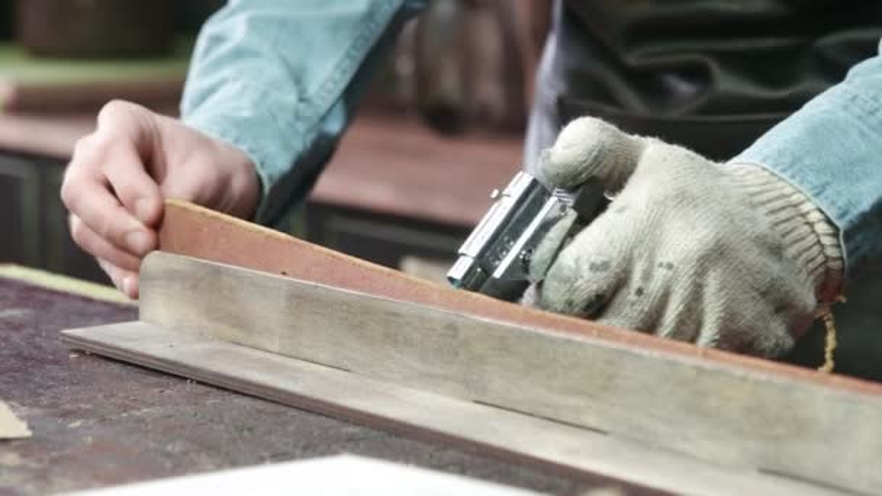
Please tell me the depth of the metal tool near 520,235 as seen from the camera.

roughly 1037 millimetres

How far away from the viewer does the white work glove sit?

roughly 992 millimetres

How far is it from the white work glove near 686,245 over to the metal tool near 520,235?

roughly 91 millimetres

Is point 567,335 at a shallower depth than point 251,55?

yes

